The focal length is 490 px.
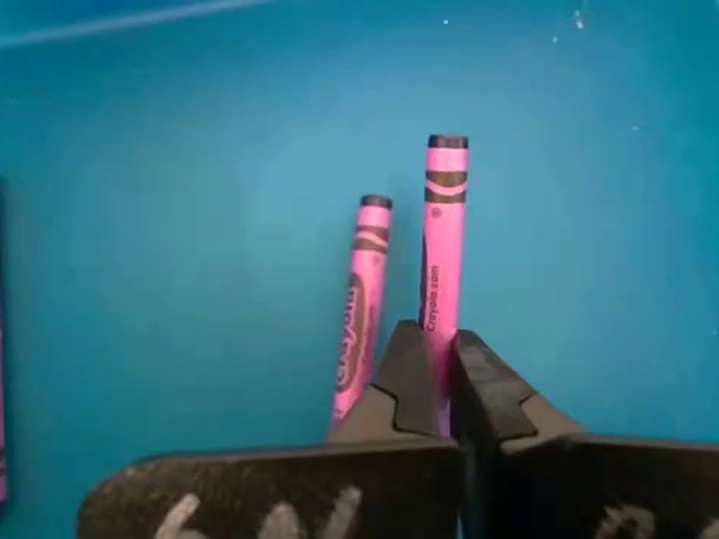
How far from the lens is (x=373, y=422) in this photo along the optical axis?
64 mm

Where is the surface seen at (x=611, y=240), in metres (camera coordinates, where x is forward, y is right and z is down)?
(0.143, 0.077, -0.009)

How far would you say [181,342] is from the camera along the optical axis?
13.5 cm

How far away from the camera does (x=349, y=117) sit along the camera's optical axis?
149 mm

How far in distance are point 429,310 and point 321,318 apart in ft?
0.144

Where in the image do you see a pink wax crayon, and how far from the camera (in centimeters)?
(436, 247), 10.2 centimeters

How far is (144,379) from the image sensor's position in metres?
0.133

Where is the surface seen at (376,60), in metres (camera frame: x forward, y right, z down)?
(0.153, 0.006, -0.066)

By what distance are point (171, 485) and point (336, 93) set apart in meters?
0.134

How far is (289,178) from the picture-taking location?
14.4cm

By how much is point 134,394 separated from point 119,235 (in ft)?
0.144

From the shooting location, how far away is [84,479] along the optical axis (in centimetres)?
12.8

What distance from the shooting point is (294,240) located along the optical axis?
14.1 cm

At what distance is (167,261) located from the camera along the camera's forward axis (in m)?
0.139

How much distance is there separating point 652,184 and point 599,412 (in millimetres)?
73
